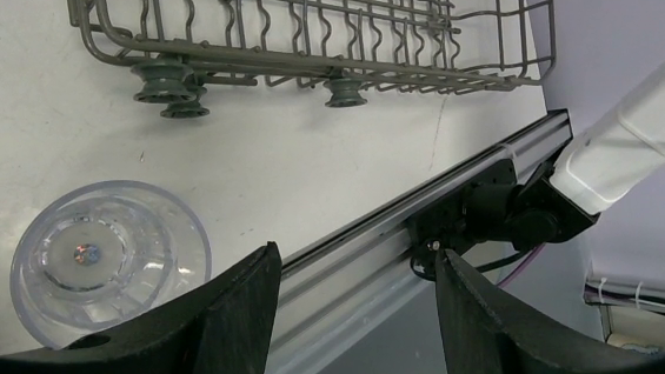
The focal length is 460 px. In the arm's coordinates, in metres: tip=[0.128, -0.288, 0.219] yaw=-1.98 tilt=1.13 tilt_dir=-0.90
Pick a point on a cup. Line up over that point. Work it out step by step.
Cup: at (107, 262)
Spot straight below the gripper: (141, 236)
Error right in the picture ≈ -0.019 m
Error up in the picture ≈ -0.016 m
Picture right, in the arm's axes = (cos(yaw), sin(yaw)) = (cos(-1.98), sin(-1.98)) = (-0.398, -0.917)
Picture up, in the arm's axes = (-sin(yaw), cos(yaw)) = (0.917, -0.398)
Move = error right × picture right + error up × picture up = -0.019 × (-0.398, -0.917) + (-0.016) × (0.917, -0.398) = (-0.007, 0.024) m
New position = tip + move = (0.128, -0.288) + (-0.007, 0.024) = (0.121, -0.264) m
Distance to move = √((-0.007)² + 0.024²) = 0.025 m
Lined up before moving (within 0.02 m)? 0.025 ≥ 0.02, so no
